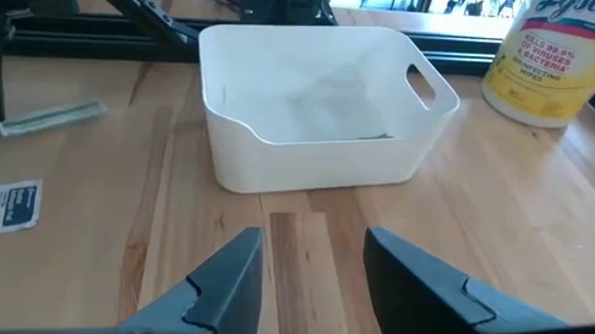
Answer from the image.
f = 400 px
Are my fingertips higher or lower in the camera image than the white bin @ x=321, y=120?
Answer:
lower
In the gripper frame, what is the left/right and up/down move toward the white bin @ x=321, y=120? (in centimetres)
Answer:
right: 2.8 cm, then down: 3.3 cm
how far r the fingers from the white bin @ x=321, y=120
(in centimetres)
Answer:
30.1 cm
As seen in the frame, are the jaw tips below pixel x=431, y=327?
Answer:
no
